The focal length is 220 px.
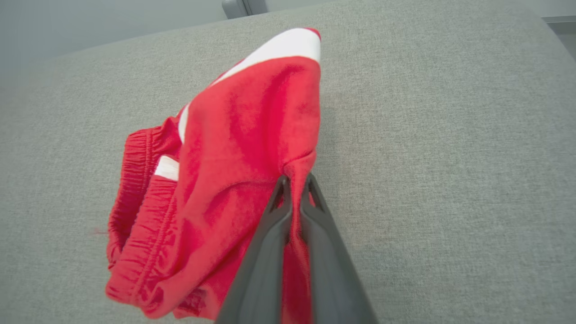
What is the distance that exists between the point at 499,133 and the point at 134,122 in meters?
0.289

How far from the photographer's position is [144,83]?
0.205 metres

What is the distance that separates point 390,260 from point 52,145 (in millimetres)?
294

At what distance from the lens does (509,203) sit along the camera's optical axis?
14.0 cm

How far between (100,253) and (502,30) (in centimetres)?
37.1

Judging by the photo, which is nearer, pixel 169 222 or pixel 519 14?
pixel 169 222

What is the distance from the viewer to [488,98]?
165 mm

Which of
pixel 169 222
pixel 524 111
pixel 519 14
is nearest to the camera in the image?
pixel 169 222

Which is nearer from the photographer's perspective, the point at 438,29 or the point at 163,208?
the point at 163,208

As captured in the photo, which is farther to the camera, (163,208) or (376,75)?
(376,75)

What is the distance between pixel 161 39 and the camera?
0.750 feet

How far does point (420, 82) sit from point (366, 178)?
0.311 ft

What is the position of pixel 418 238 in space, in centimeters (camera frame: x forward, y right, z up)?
(14.0, 8.4, -5.0)

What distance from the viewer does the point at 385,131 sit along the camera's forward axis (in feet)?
0.540

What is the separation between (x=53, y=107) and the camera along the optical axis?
0.687 ft

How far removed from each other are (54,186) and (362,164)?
25.2cm

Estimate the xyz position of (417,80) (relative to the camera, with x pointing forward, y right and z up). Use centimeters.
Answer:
(17.7, 10.6, 6.5)

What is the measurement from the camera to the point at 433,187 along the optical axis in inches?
5.84

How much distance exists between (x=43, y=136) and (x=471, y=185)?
36.1 cm

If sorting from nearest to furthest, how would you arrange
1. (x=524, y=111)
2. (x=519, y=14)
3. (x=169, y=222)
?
1. (x=169, y=222)
2. (x=524, y=111)
3. (x=519, y=14)

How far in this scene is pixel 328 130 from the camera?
167 mm

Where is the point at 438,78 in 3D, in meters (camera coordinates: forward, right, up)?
(0.175, 0.123, 0.066)

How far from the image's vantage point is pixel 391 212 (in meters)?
0.146
